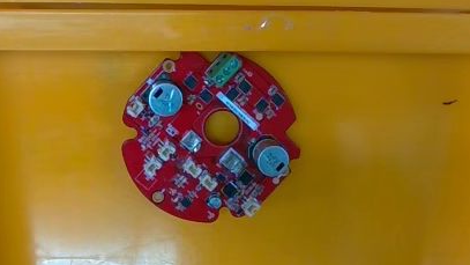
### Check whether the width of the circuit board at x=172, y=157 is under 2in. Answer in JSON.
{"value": false}

